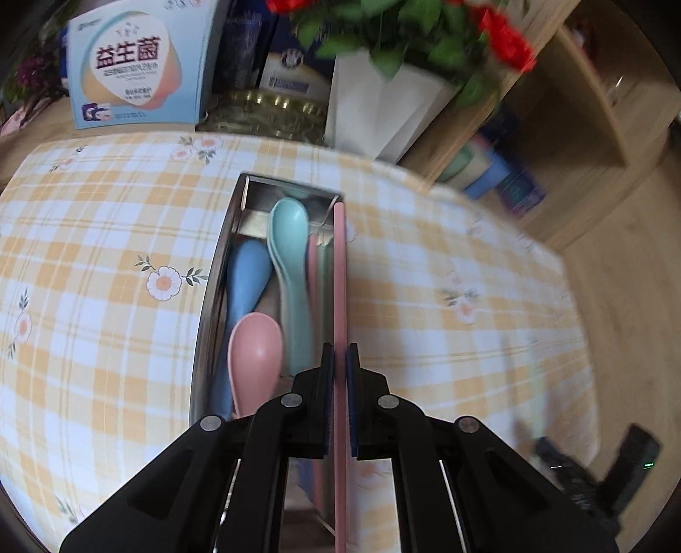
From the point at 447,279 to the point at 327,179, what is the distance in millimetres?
188

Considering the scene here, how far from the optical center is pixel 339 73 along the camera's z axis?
248 millimetres

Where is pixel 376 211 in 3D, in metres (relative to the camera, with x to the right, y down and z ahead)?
(0.045, -0.086, 0.306)

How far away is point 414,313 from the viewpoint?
255mm

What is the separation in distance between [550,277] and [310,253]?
57.7cm

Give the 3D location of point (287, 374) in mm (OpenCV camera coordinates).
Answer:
(-36, 64, 173)

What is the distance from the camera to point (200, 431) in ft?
0.20

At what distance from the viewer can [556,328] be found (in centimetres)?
37.8

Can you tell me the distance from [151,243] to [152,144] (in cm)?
16.4

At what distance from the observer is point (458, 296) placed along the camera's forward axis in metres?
0.29

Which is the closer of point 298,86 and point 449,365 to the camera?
point 449,365

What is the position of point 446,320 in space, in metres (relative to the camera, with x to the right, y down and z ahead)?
(0.117, 0.040, 0.267)

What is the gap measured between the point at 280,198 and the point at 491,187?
456mm

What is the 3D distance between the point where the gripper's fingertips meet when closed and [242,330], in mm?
71

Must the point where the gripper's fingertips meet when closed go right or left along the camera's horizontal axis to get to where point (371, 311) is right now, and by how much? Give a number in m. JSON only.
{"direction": "right", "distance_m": 0.030}

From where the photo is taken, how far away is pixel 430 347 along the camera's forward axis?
24.3 cm

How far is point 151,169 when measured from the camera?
8.54 inches

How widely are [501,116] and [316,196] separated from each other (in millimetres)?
620

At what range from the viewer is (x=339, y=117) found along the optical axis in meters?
0.30

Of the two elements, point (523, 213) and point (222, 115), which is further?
point (523, 213)

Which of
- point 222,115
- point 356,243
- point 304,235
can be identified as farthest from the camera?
point 222,115

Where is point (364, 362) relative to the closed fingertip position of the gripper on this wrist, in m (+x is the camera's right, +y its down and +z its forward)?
(0.022, 0.032, 0.081)

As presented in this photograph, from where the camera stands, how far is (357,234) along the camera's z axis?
0.28 m

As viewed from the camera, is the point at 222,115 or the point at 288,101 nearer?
the point at 222,115

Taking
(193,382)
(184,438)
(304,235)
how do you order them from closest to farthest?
1. (184,438)
2. (193,382)
3. (304,235)

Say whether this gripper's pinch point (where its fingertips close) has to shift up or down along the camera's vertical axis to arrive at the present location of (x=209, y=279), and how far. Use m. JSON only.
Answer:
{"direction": "up", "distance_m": 0.037}

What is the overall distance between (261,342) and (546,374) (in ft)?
1.36
